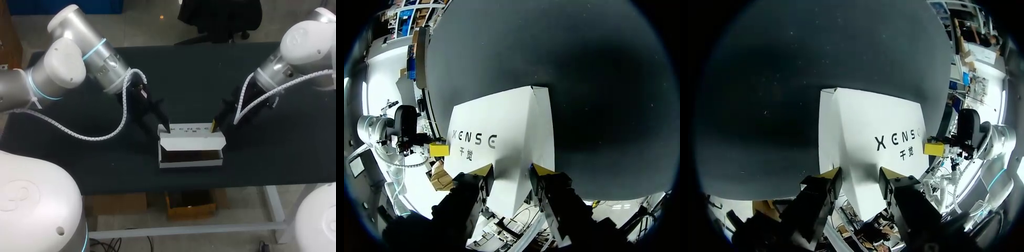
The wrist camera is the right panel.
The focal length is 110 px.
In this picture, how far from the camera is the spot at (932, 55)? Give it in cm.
25.1 cm.
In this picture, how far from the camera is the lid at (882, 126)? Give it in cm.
13.4 cm.
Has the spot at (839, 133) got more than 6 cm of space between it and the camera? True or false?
True.
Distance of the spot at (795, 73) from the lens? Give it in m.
0.102 m.
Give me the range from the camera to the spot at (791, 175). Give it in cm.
14.6 cm.
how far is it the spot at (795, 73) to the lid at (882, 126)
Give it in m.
0.126 m.
